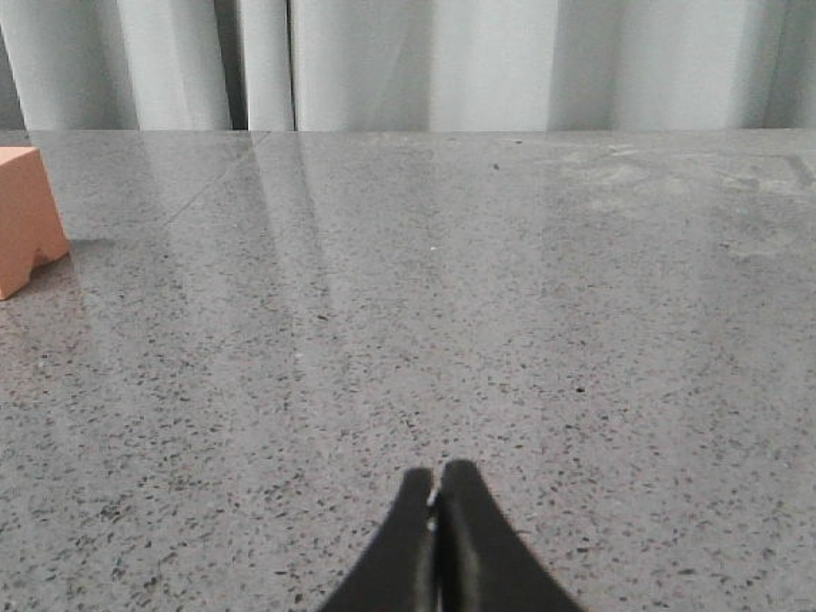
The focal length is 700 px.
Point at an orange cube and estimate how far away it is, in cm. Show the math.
Position in the image: (24, 238)
Edges: (27, 147), (27, 283)
Apparent size = 283 - 147 = 136 px
Actual size ≈ 6.9 cm
Depth = focal length × actual size / apparent size = 700 × 6.9 / 136 = 35.5 cm
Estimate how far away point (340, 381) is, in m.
0.280
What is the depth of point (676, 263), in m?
0.377
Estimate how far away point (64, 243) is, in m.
0.399
